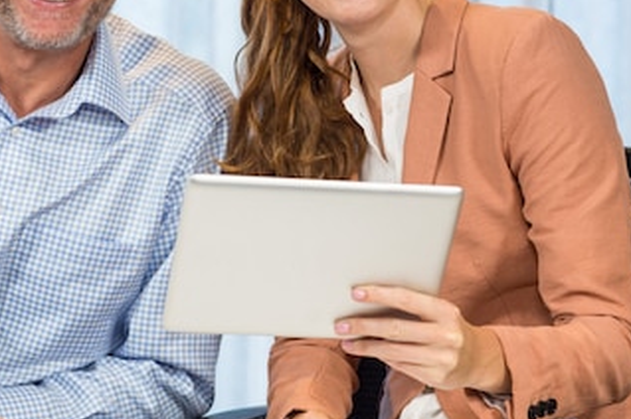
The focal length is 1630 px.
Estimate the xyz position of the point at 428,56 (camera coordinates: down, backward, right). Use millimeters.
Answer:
(-184, -1959, 135)

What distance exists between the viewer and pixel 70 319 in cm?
205

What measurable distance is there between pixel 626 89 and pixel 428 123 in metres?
2.17

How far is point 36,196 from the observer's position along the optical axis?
6.69 feet

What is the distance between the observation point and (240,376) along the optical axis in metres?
3.96

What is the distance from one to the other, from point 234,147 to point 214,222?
67 cm

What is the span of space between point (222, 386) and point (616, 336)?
7.48 feet

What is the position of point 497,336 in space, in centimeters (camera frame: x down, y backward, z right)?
(13, -170, 19)

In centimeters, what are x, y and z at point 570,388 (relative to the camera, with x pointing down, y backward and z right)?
(19, -172, 27)

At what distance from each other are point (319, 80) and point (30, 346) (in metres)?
0.50

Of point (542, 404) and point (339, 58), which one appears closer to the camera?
point (542, 404)

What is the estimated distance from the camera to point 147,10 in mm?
3910

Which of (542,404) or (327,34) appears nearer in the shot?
(542,404)

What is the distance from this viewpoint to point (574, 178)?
1.84 m

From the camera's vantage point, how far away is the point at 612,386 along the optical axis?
1.78 m

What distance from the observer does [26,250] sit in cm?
205

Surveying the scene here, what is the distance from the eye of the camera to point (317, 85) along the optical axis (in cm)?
210

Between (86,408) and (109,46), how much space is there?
1.60ft

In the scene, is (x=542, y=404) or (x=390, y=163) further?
(x=390, y=163)

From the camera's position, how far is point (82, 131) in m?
2.08

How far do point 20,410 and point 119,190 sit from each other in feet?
1.00
